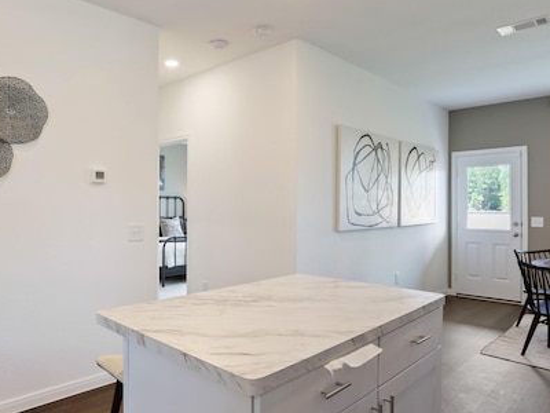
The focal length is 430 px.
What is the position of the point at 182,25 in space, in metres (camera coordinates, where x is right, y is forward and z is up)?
(-0.73, 3.23, 1.40)

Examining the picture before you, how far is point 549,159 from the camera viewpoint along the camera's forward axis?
5.71 metres

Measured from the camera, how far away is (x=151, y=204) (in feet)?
10.4

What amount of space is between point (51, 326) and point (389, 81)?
4.18 metres

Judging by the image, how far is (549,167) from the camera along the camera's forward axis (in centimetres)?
571

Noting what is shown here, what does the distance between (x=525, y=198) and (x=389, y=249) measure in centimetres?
223

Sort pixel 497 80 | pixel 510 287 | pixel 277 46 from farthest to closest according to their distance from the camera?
pixel 510 287 → pixel 497 80 → pixel 277 46

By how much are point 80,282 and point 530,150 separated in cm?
564

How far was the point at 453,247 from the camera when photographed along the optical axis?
21.0 ft

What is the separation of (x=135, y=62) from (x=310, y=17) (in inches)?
52.9

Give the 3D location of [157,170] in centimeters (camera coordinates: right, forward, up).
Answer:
(-92, 322, 28)

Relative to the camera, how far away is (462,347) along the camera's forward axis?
13.0 ft

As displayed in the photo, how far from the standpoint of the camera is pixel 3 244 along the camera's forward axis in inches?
93.8

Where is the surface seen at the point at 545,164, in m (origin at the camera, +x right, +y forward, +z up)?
(3.36, 5.73, 0.53)

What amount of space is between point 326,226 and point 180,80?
228 cm

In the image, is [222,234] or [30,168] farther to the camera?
[222,234]

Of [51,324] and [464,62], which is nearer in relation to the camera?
[51,324]

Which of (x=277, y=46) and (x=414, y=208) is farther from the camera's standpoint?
(x=414, y=208)

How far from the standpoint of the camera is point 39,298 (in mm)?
2550

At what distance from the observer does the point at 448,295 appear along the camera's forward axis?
6.36 metres

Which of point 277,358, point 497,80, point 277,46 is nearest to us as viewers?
point 277,358

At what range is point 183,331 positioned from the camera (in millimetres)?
1306

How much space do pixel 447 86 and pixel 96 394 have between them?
4.79 metres
